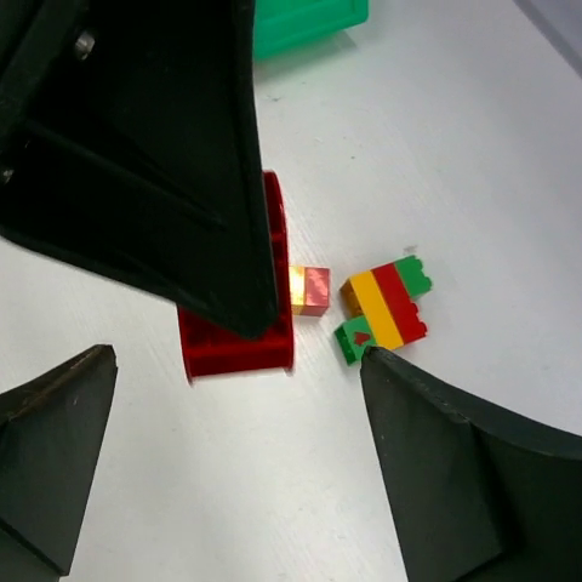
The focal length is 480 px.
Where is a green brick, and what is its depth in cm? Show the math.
Position in the image: (416, 281)
Edges: (405, 258), (423, 294)
Size in pixels = √((423 − 405)² + (294 − 258)²) = 40 px
True size ≈ 3.1 cm
Distance from the camera = focal length × true size ÷ size in pixels = 480 × 3.1 ÷ 40 = 37.2 cm
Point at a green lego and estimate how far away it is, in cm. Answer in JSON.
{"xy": [354, 336], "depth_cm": 35.6}
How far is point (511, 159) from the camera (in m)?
0.44
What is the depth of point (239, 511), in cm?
34.9
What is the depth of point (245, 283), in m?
0.12
